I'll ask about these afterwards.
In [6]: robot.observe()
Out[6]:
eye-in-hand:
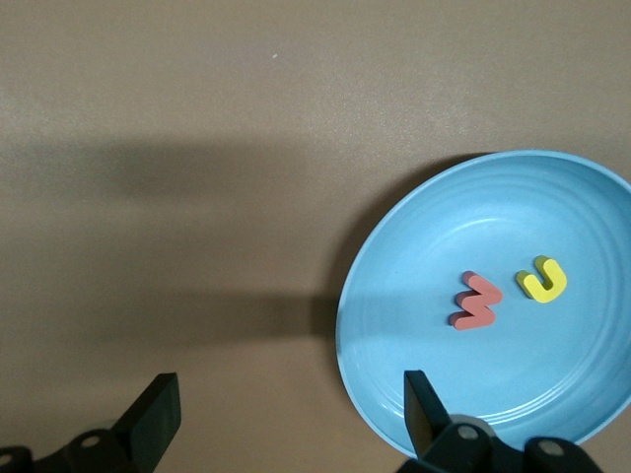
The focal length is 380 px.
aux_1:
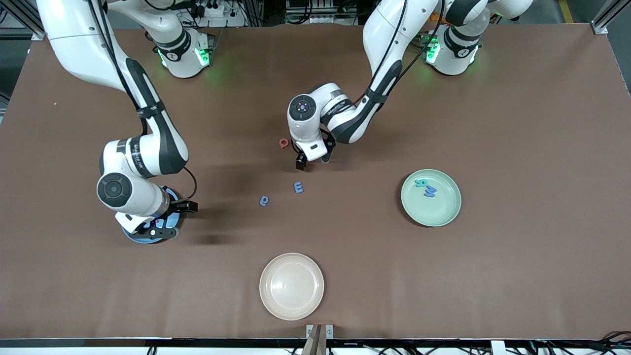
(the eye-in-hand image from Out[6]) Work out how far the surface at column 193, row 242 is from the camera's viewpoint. I'd say 0.216 m.
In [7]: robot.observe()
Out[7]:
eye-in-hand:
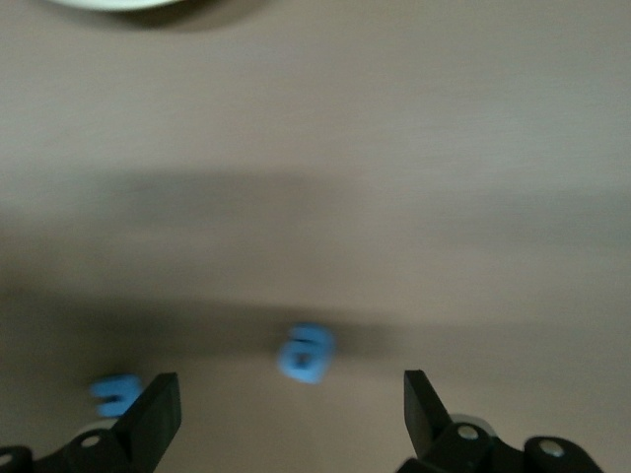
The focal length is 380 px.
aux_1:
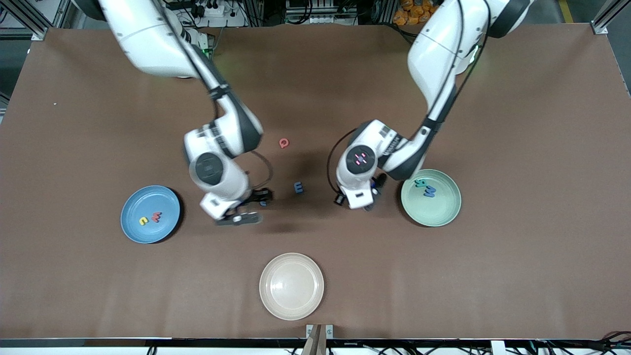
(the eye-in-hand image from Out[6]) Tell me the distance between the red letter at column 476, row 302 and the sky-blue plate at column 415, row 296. That's roughly 0.036 m.
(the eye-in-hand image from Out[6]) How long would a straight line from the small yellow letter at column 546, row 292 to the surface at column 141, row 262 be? ~0.236 m
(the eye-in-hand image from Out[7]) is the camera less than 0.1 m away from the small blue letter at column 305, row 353 no
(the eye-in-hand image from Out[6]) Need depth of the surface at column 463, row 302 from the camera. The depth is 0.224 m.
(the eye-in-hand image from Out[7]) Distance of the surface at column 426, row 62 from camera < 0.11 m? no
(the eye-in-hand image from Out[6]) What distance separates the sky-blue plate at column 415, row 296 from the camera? Depth: 0.227 m.
